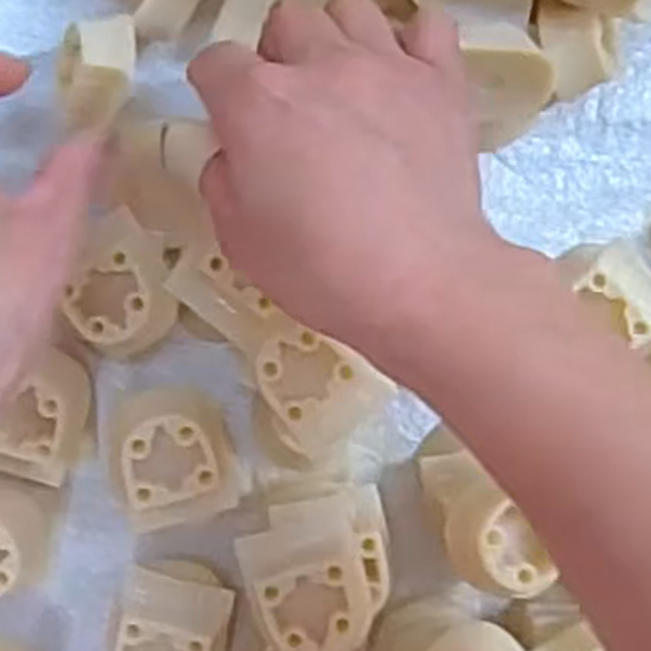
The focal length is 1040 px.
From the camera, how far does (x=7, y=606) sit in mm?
398

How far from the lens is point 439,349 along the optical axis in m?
0.251

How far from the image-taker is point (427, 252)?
259 mm

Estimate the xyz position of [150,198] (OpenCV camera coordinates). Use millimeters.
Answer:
(-63, -46, 372)

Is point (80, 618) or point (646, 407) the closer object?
point (646, 407)

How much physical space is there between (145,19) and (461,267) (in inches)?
6.20

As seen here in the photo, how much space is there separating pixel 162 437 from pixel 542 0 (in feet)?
0.652

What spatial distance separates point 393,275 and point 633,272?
15.2 cm

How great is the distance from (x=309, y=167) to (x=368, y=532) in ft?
0.471

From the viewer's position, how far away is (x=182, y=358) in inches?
15.47

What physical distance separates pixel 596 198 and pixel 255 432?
15.7 centimetres

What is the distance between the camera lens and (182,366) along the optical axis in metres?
0.392

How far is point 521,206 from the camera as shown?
15.65 inches

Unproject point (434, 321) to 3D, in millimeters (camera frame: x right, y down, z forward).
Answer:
(26, -1, 252)

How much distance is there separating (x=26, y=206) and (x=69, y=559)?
157 mm

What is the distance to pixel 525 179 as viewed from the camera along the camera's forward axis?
0.397m

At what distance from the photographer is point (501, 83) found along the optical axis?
13.97 inches

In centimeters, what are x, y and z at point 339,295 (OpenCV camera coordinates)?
(0.3, -0.8, 26.3)

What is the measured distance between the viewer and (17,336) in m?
0.282
